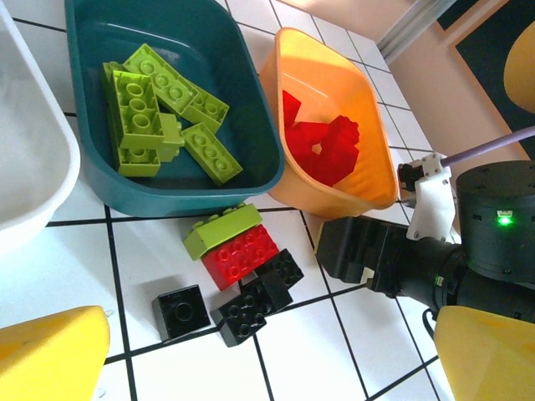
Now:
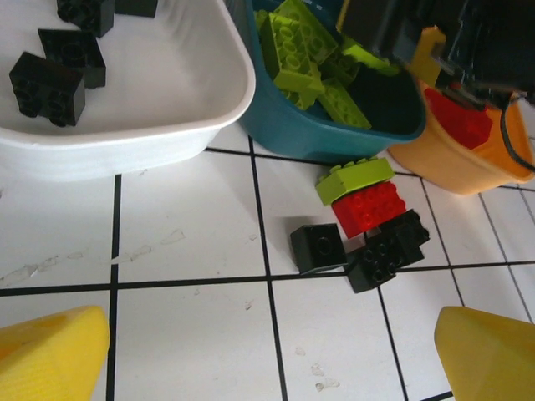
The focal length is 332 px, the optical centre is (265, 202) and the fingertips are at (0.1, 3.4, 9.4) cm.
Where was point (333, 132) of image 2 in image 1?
[183, 198]
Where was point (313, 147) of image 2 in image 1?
[169, 208]
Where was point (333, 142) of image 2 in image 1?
[188, 203]
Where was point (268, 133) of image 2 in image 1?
[117, 201]
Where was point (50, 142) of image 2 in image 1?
out of view
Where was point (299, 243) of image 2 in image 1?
[157, 313]
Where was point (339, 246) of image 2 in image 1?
[201, 307]
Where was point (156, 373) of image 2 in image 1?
out of view
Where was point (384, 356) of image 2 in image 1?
out of view
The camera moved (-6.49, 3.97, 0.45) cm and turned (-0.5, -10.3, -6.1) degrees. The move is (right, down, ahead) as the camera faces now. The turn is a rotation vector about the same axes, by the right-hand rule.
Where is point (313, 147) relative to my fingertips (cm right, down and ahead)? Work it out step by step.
In image 1: (169, 208)
Lens distortion: small
Corrected for the turn = (169, 208) rotated by (0.5, 10.3, 6.1) degrees = (231, 198)
Parallax in x = 231 - 313 = -82 px
Pixels from centre = 231 - 265 = -34 px
Depth = (focal length * move right - pixels from centre * move ahead) / parallax = (332 * (-6.49) - (-34) * 0.45) / (-82) = (-2154.68 - (-15.3)) / (-82) = -2139.38 / (-82) = 26.1 cm
Right of the camera = (x - centre x) * depth / focal length = (313 - 265) * 26.1 / 332 = 3.8 cm
Down from the camera = (y - centre y) * depth / focal length = (147 - 202) * 26.1 / 332 = -4.3 cm
Offset = (right, down, depth) - fingertips = (3.8, -4.3, 26.1) - (0.1, 3.4, 9.4) = (3.7, -7.7, 16.7) cm
Between the fingers? no
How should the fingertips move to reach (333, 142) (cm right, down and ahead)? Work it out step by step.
In image 1: (188, 203)
Lens distortion: small
Corrected for the turn = (188, 203) rotated by (0.5, 10.3, 6.1) degrees = (249, 195)
Parallax in x = 249 - 333 = -84 px
Pixels from centre = 249 - 265 = -16 px
Depth = (focal length * move right - pixels from centre * move ahead) / parallax = (332 * (-6.49) - (-16) * 0.45) / (-84) = (-2154.68 - (-7.2)) / (-84) = -2147.48 / (-84) = 25.6 cm
Right of the camera = (x - centre x) * depth / focal length = (333 - 265) * 25.6 / 332 = 5.2 cm
Down from the camera = (y - centre y) * depth / focal length = (142 - 202) * 25.6 / 332 = -4.6 cm
Offset = (right, down, depth) - fingertips = (5.2, -4.6, 25.6) - (0.1, 3.4, 9.4) = (5.1, -8.0, 16.2) cm
Between the fingers? no
